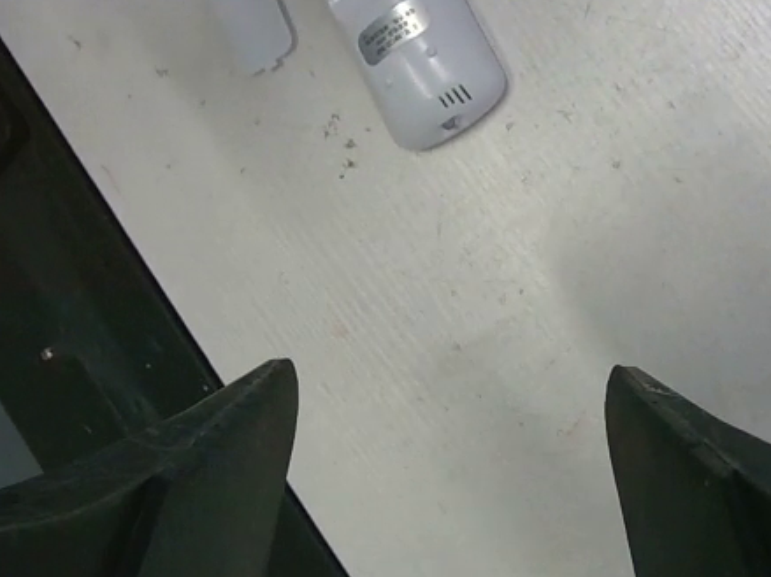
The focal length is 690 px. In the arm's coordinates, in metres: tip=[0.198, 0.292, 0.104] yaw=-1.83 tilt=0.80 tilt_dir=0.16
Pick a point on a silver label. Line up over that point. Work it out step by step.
Silver label: pixel (404, 23)
Spot straight below the gripper: (564, 306)
Offset right in the picture ≈ -0.052 m
Offset up in the picture ≈ 0.096 m
Picture right, in the arm's axes = (cos(yaw), sin(yaw)) = (cos(-1.83), sin(-1.83)) = (-0.256, -0.967)
Picture up, in the arm's axes = (-sin(yaw), cos(yaw)) = (0.967, -0.256)
Move = offset right × picture right + offset up × picture up = -0.052 × (-0.256, -0.967) + 0.096 × (0.967, -0.256) = (0.106, 0.026) m
New position = tip + move = (0.198, 0.292) + (0.106, 0.026) = (0.304, 0.318) m
Length of the move = √(0.106² + 0.026²) = 0.109 m
Already lined up (within 0.02 m)? 0.109 ≥ 0.02, so no
